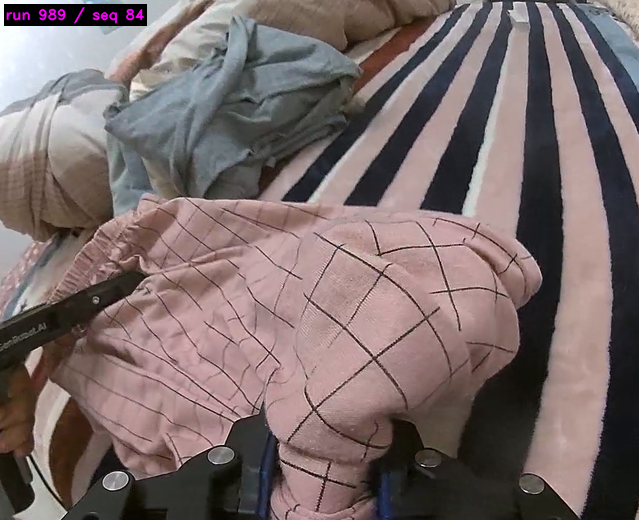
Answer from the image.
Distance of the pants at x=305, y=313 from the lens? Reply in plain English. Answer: I'd say 3.8 inches.
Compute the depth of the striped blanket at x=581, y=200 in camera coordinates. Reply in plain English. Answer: 7.7 inches, roughly.
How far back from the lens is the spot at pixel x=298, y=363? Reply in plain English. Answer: I'd say 3.5 inches.
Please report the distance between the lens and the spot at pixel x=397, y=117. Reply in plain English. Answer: 14.8 inches, roughly.
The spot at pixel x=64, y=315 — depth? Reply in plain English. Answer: Approximately 6.2 inches.
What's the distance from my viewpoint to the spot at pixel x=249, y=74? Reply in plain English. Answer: Maybe 13.8 inches.
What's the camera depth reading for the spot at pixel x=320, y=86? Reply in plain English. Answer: 14.0 inches or so.
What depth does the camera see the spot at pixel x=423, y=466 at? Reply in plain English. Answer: Close to 2.7 inches.
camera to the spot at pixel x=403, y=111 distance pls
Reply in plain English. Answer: 15.1 inches, roughly.
